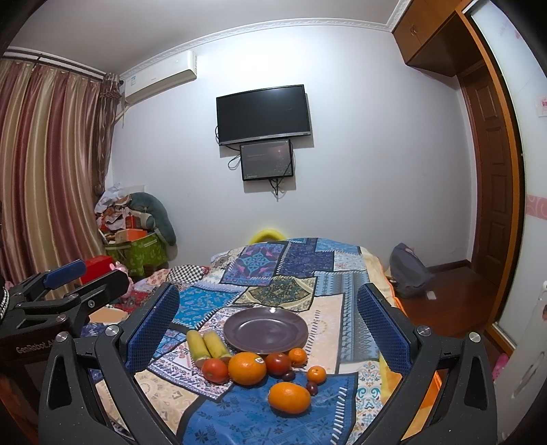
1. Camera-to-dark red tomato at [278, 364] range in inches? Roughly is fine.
About 13 inches.
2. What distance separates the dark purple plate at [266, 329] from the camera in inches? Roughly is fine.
About 18 inches.
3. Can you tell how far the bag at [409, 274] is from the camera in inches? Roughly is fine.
About 54 inches.
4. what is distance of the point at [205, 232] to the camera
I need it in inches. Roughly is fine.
About 71 inches.
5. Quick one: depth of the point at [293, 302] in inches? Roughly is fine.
About 24 inches.
